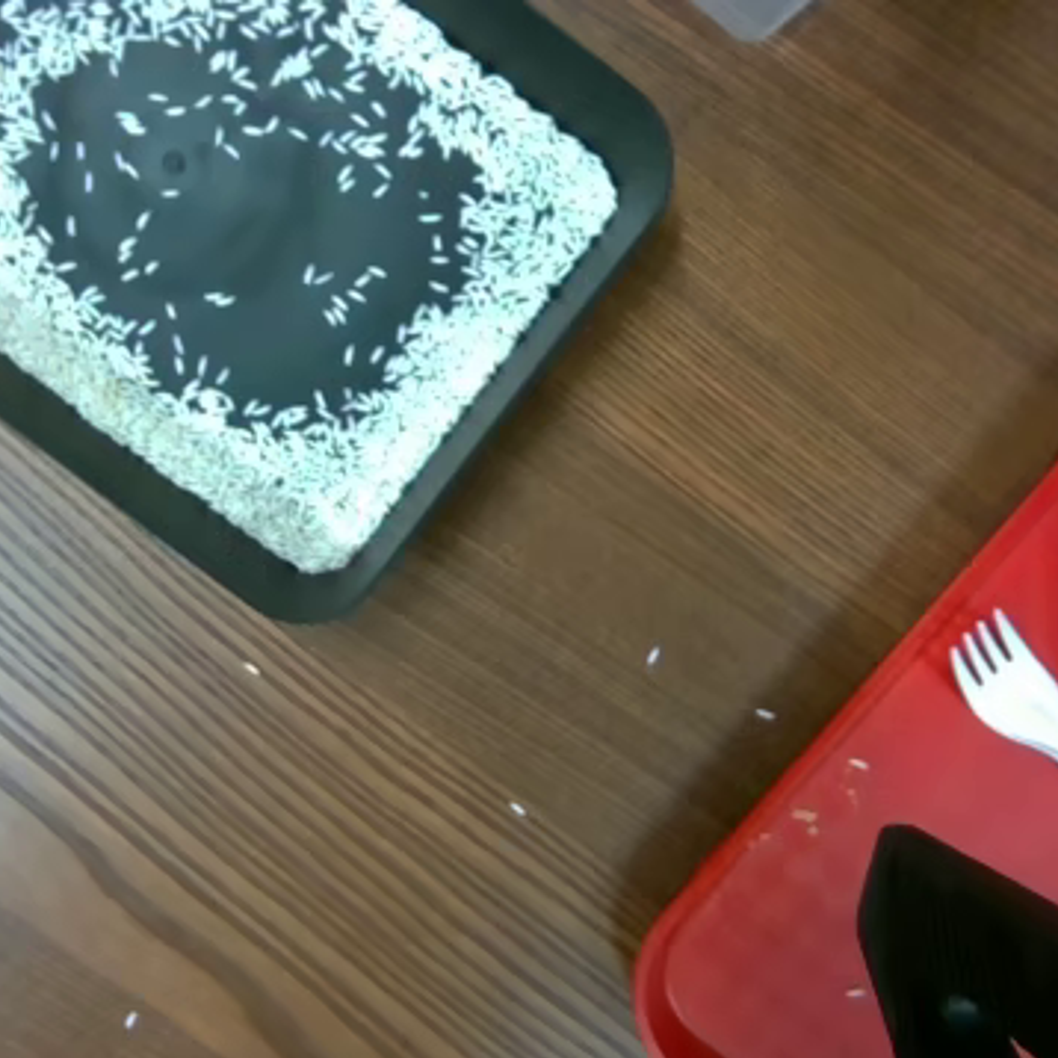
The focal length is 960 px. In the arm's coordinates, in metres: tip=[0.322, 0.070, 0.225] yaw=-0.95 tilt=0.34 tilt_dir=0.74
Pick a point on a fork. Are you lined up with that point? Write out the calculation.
Fork: at (1012, 693)
Going straight down, the gripper lands at: (432, 553)
Gap right in the picture: about 0.196 m
Gap up in the picture: about -0.044 m
Picture right, in the arm's axes = (cos(yaw), sin(yaw)) = (cos(-0.95), sin(-0.95)) = (0.582, -0.813)
Picture up, in the arm's axes = (-sin(yaw), cos(yaw)) = (0.813, 0.582)
Move = gap right * picture right + gap up * picture up = 0.196 * (0.582, -0.813) + (-0.044) * (0.813, 0.582) = (0.078, -0.185) m
New position = tip + move = (0.322, 0.070) + (0.078, -0.185) = (0.400, -0.115) m
Length of the move = sqrt(0.078^2 + (-0.185)^2) = 0.201 m
Lined up (within 0.02 m)? 0.201 >= 0.02, so no
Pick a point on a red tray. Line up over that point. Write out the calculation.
Red tray: at (749, 973)
Going straight down, the gripper lands at: (432, 553)
Gap right in the picture: about 0.116 m
Gap up in the picture: about -0.152 m
Picture right, in the arm's axes = (cos(yaw), sin(yaw)) = (cos(-0.95), sin(-0.95)) = (0.582, -0.813)
Picture up, in the arm's axes = (-sin(yaw), cos(yaw)) = (0.813, 0.582)
Move = gap right * picture right + gap up * picture up = 0.116 * (0.582, -0.813) + (-0.152) * (0.813, 0.582) = (-0.056, -0.183) m
New position = tip + move = (0.322, 0.070) + (-0.056, -0.183) = (0.266, -0.113) m
Length of the move = sqrt((-0.056)^2 + (-0.183)^2) = 0.191 m
Lined up already (within 0.02 m)? 0.191 >= 0.02, so no
